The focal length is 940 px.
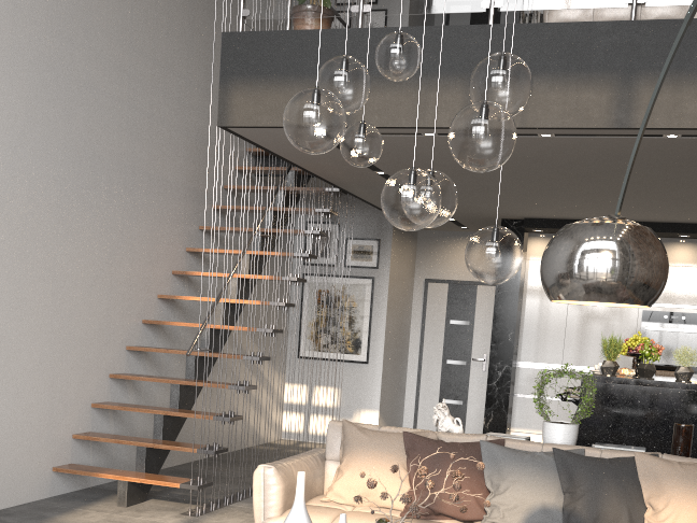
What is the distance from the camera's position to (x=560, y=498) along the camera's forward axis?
192 inches

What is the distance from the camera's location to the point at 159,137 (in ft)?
26.9

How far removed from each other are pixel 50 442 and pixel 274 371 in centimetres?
431

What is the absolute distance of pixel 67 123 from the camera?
22.7ft

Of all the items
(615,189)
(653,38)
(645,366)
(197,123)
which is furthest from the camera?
(197,123)

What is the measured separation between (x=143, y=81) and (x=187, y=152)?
0.90m

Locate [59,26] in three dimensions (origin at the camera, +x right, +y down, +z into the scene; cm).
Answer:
(-198, -157, 685)

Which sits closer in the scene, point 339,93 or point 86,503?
point 339,93

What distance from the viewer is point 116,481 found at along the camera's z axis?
7506 millimetres

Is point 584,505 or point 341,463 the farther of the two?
point 341,463

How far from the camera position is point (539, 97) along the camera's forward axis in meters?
5.90

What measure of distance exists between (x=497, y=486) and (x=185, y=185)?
4685mm

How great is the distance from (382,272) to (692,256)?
331 cm

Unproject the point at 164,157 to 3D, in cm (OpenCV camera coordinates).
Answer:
(-156, -85, 826)

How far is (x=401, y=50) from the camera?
3491 millimetres

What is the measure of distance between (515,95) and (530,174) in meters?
3.97

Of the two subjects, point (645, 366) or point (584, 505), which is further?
point (645, 366)

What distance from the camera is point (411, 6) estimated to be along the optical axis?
6.27 m

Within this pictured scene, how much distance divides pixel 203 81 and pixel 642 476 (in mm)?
5661

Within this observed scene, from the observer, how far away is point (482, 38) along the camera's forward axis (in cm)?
604

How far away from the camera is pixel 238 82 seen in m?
6.51

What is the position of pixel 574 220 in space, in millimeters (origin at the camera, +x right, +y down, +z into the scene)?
(2334, -406, 9981)

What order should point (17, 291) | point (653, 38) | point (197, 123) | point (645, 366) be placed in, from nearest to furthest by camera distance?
point (653, 38)
point (17, 291)
point (645, 366)
point (197, 123)
